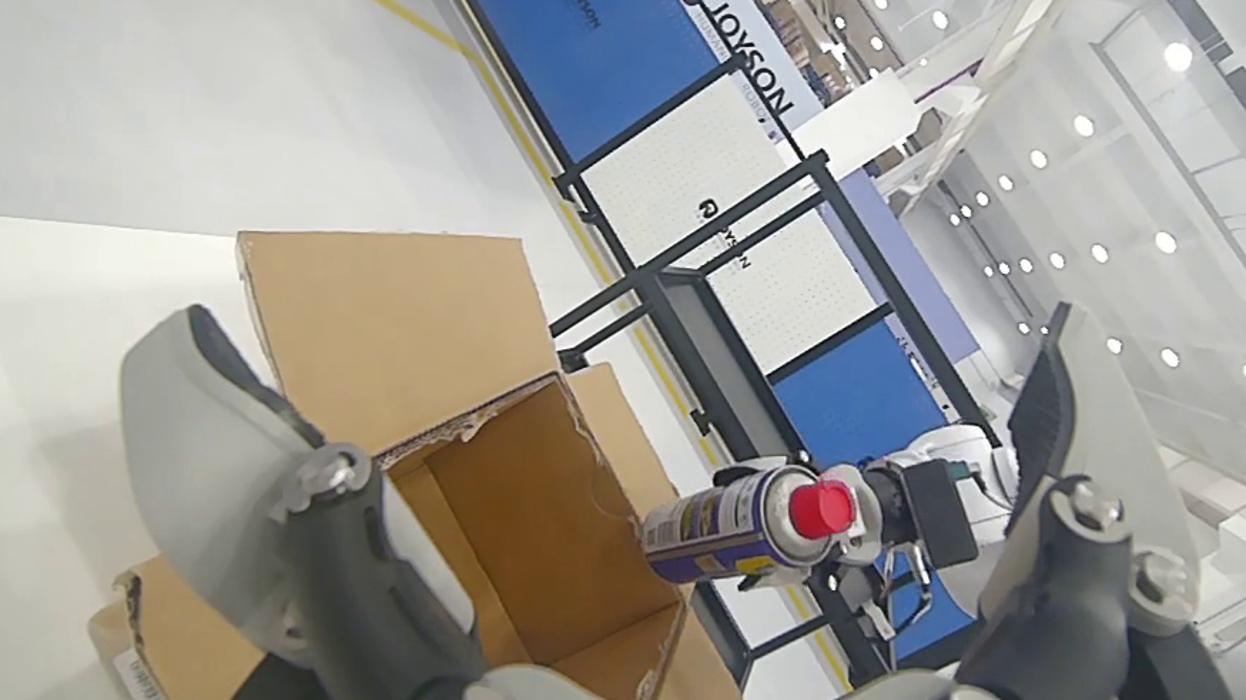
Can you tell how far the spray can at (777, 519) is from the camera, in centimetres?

Roughly 42.7cm.

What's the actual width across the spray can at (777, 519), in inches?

Roughly 2.4in.

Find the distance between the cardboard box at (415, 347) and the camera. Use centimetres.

Roughly 39.6cm.

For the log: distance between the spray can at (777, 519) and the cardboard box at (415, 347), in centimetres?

Roughly 24.3cm.

